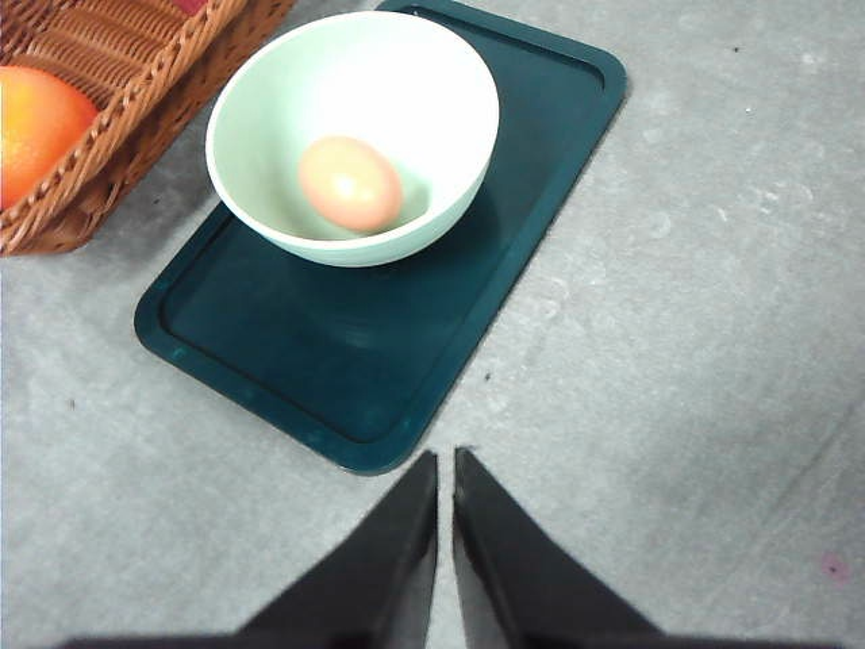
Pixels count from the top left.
<question>Quick one: is the egg under 2 centimeters wide?</question>
<answer>No</answer>
<question>How far is the green bowl from where the picture was taken? In cm, please.</question>
<answer>32.1 centimeters</answer>
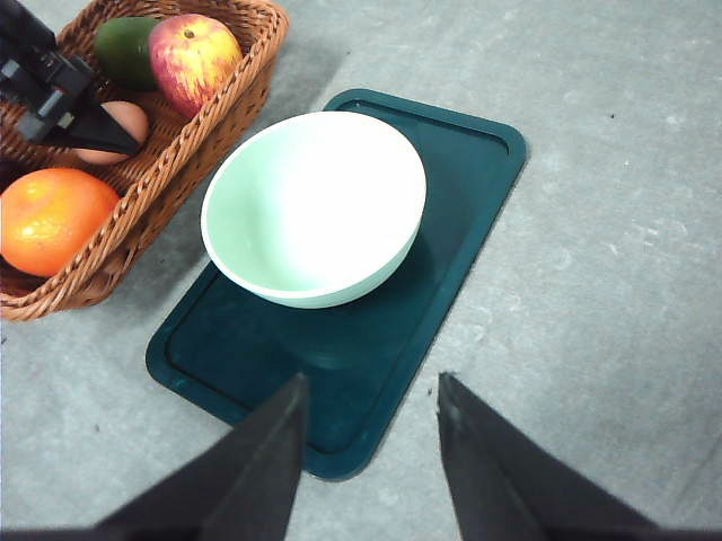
<question>Quick one: is the apple at (194, 50) under 4 centimeters wide?</question>
<answer>No</answer>
<question>How far is the apple at (194, 50) from where the picture was taken? In cm, please.</question>
<answer>36.3 centimeters</answer>
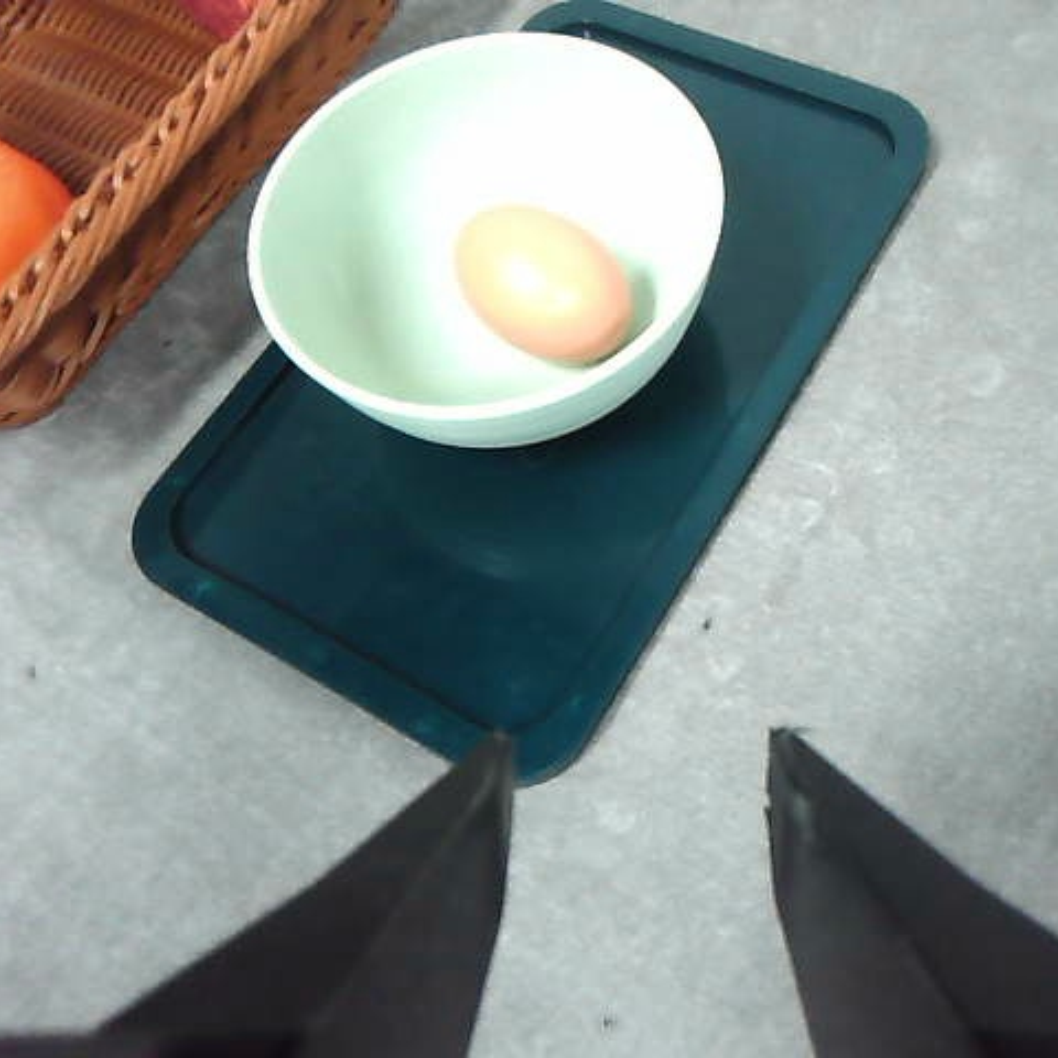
<question>How far is the green bowl from where the picture was taken? In cm, please.</question>
<answer>31.8 centimeters</answer>
